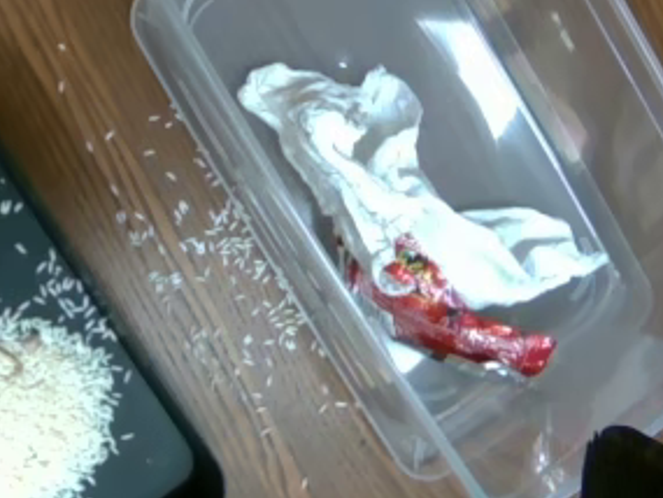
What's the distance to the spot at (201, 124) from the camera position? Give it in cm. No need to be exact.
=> 40 cm
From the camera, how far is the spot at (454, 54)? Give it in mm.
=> 450 mm
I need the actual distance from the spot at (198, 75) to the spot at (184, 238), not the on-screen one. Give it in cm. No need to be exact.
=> 12 cm
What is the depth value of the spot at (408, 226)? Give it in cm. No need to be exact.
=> 39 cm
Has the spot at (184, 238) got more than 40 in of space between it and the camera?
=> nope
